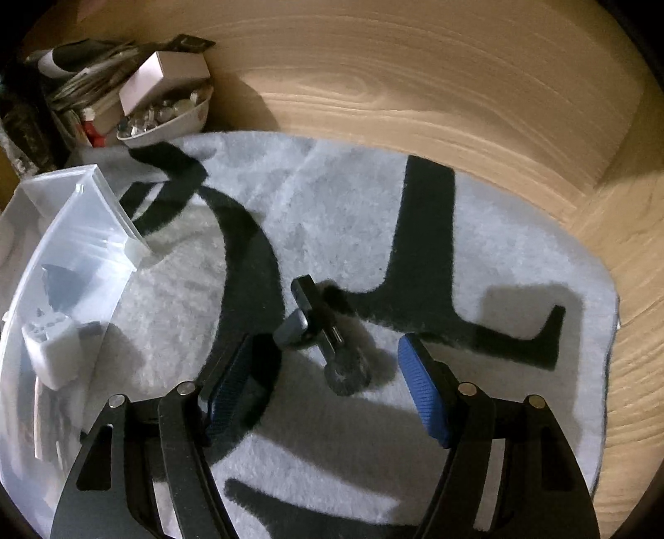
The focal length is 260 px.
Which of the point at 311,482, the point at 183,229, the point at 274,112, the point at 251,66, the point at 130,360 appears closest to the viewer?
the point at 311,482

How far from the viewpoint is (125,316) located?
0.120 metres

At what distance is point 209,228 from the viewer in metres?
0.153

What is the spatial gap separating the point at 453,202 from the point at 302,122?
6.65 inches

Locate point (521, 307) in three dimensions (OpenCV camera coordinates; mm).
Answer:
(130, 21, 133)

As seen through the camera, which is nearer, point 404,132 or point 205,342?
point 205,342

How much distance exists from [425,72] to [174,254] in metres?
0.239

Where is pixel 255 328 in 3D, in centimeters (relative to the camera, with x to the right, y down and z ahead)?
(-3.6, 2.7, 12.4)

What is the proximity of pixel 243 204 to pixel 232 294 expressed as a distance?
0.215ft

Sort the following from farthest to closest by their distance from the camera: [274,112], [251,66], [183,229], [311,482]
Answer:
[274,112], [251,66], [183,229], [311,482]

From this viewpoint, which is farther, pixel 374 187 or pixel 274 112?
pixel 274 112

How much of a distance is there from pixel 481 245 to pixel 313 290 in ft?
0.395

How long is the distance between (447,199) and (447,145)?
3.18 inches

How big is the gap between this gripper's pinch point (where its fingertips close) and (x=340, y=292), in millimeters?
29

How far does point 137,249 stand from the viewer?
133 millimetres

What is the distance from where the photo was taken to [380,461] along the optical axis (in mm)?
94

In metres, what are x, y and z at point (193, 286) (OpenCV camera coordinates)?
(-0.076, 0.006, 0.133)

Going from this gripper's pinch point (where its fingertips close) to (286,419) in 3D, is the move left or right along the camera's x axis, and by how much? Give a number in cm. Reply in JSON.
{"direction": "left", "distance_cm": 1.9}

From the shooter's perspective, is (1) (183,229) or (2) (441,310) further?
(1) (183,229)

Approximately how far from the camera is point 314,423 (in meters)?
0.102

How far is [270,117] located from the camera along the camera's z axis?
23.1 cm

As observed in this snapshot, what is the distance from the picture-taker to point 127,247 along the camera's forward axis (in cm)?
12.4

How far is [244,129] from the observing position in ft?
0.812

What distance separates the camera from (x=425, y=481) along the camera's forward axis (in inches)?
3.39

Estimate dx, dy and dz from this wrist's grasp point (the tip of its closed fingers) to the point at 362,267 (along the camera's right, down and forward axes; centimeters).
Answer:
(2.0, -4.1, 1.4)

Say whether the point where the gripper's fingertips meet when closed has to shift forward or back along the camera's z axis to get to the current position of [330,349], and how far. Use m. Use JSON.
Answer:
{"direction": "back", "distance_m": 0.022}

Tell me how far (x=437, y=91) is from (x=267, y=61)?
15.8 cm
